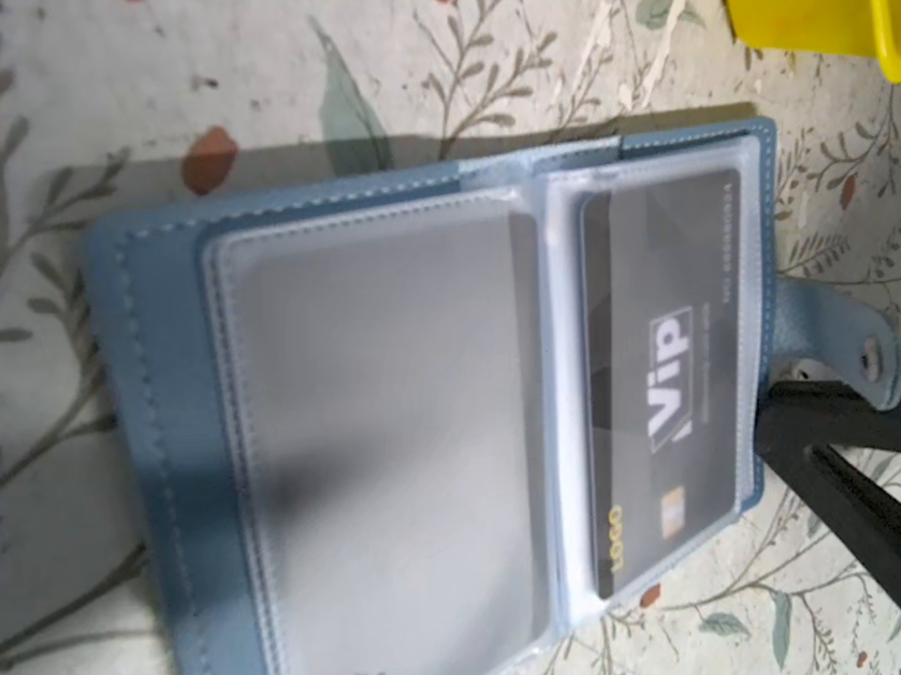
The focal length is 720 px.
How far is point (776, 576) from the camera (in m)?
0.235
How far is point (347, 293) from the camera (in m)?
0.113
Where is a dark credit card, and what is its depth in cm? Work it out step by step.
Pixel: (659, 232)
Edges: (659, 183), (674, 546)
Span in pixels = sqrt((674 - 659)**2 + (546 - 183)**2) = 363 px
Actual span ~ 8.4 cm
Distance = focal length * actual span / span in pixels = 720 * 8.4 / 363 = 16.7 cm
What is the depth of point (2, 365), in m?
0.093
